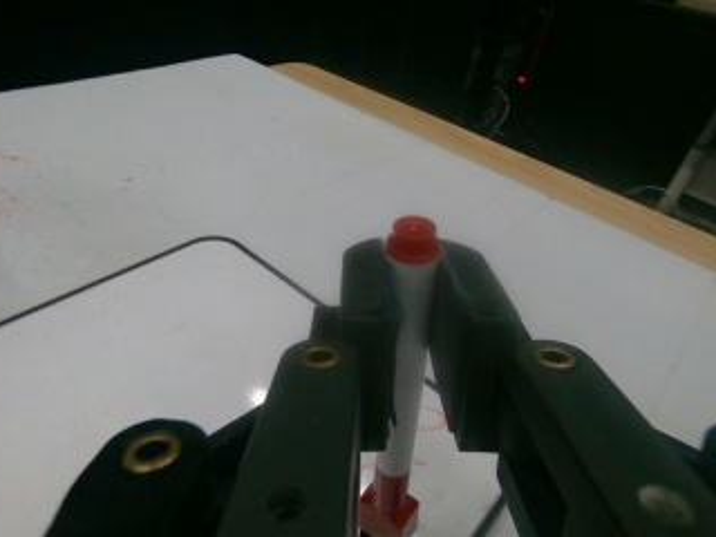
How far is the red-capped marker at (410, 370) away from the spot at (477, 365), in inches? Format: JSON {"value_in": 1.2}
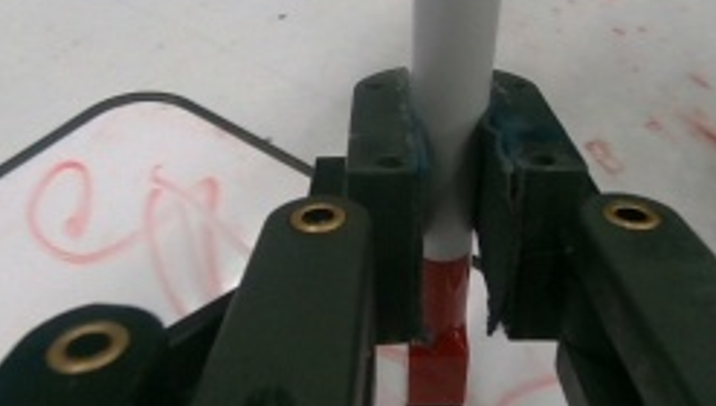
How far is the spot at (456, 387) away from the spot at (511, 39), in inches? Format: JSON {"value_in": 5.9}
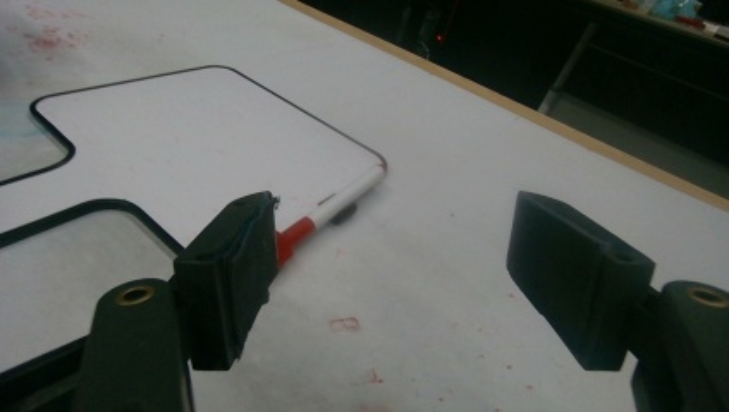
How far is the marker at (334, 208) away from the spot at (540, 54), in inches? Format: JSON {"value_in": 65.3}
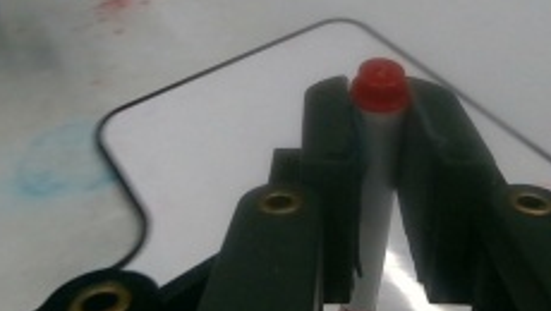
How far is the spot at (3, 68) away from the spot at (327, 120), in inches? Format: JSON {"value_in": 10.3}
